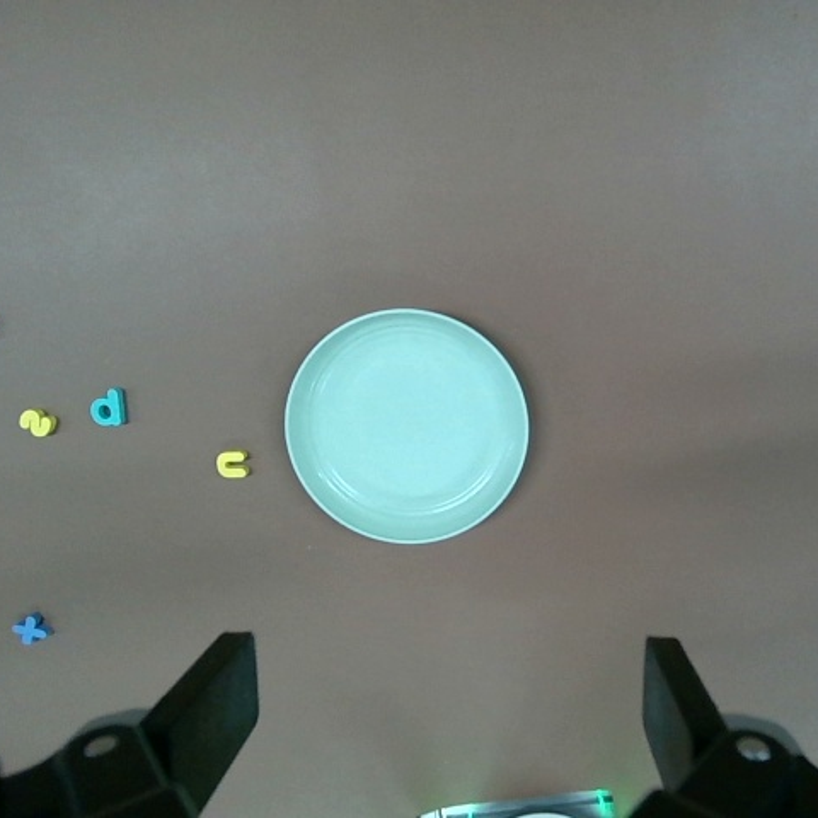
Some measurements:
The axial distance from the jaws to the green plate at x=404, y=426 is 15.7 inches.
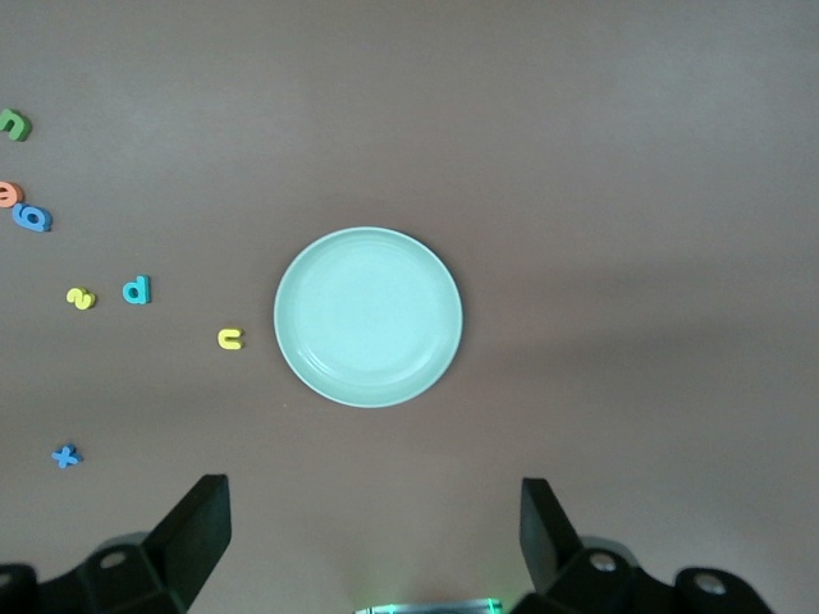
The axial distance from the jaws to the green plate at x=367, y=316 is 15.2 inches.
